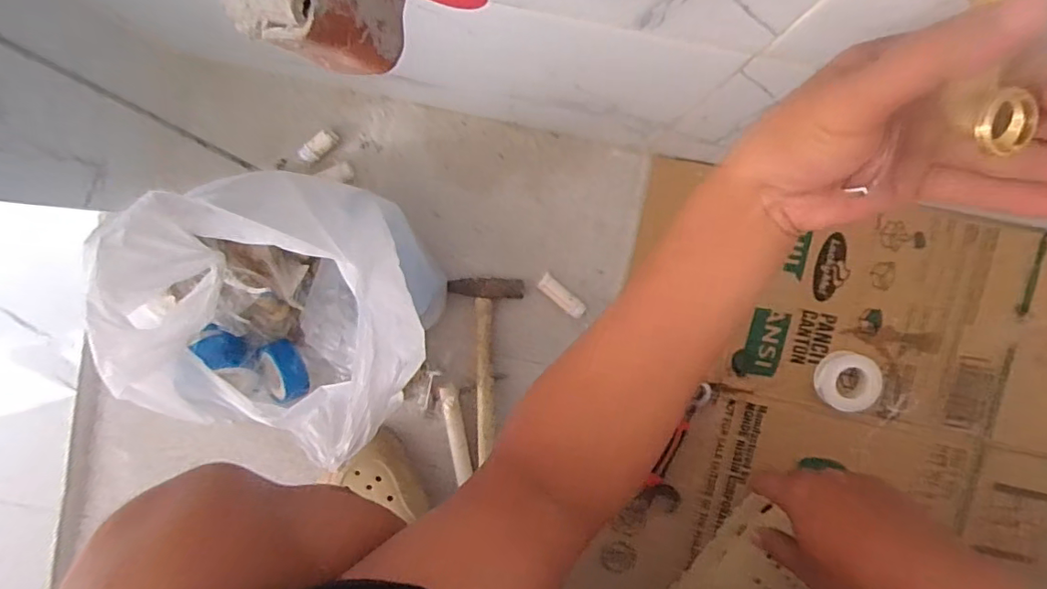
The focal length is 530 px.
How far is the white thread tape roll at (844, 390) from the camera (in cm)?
62.1
